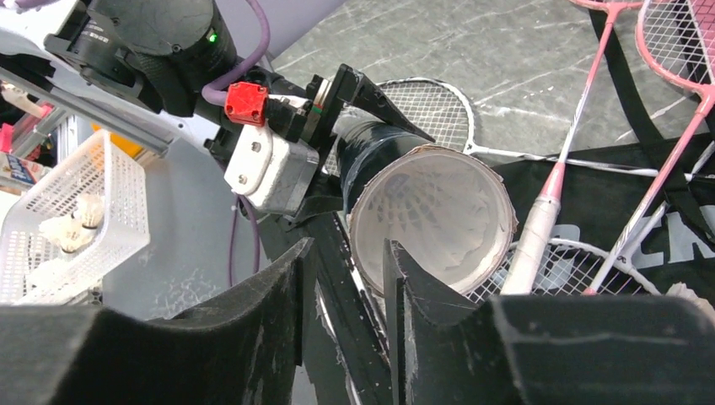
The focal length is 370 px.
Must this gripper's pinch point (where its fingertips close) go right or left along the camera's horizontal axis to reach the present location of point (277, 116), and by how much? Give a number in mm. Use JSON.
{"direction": "left", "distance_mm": 40}

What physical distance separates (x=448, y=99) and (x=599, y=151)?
0.656ft

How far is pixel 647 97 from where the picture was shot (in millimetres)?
401

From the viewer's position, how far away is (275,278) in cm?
9.7

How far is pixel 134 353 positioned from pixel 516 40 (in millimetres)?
566

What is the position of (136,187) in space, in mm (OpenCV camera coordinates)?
(-452, -26, 720)

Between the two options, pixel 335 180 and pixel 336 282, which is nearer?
pixel 335 180

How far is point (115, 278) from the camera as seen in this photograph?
0.707 metres

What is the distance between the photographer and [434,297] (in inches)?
3.28

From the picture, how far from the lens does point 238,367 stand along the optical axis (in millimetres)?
58

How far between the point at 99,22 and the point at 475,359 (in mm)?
267

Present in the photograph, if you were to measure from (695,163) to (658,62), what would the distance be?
0.438 feet

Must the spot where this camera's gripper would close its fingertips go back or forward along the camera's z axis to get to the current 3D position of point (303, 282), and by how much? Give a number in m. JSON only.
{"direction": "back", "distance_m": 0.035}

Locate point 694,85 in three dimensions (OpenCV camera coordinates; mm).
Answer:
(319, -111, 350)

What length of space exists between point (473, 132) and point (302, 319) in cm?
40.7

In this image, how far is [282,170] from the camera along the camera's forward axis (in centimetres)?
19.4

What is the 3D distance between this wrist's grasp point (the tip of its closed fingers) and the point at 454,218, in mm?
44

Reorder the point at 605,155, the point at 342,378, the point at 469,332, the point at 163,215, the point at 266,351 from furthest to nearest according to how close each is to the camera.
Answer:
the point at 163,215
the point at 342,378
the point at 605,155
the point at 266,351
the point at 469,332

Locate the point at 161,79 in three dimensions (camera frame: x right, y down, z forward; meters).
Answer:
(-0.126, -0.075, 0.225)

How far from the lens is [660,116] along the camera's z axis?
0.389 m

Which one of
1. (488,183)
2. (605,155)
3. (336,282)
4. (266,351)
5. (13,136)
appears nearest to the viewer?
(266,351)

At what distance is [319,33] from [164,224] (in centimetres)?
46.6

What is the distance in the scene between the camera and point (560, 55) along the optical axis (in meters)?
0.462

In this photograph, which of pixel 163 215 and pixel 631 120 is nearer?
pixel 631 120

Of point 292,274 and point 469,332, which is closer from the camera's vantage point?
point 469,332

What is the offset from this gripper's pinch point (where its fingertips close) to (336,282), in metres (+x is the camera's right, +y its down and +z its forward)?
(-0.031, 0.090, 0.341)

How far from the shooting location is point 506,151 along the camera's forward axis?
43.7 cm
